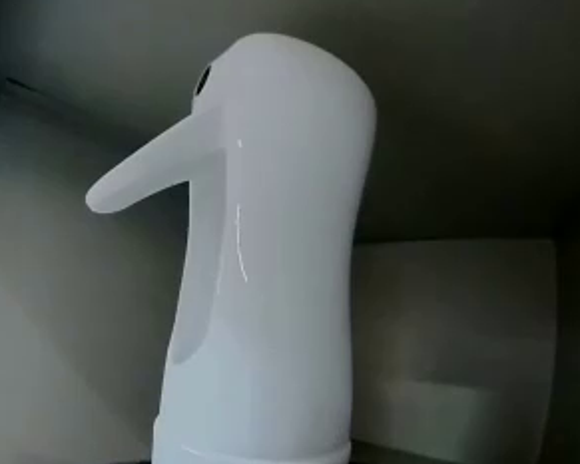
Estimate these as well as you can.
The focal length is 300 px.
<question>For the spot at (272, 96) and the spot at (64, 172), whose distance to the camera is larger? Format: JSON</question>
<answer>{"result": "spot at (64, 172)"}</answer>
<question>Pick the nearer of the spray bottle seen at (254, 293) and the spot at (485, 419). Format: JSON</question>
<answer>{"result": "spray bottle seen at (254, 293)"}</answer>
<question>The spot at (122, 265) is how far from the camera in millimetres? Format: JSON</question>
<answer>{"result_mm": 176}</answer>
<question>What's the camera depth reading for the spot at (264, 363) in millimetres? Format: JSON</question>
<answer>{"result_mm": 56}</answer>
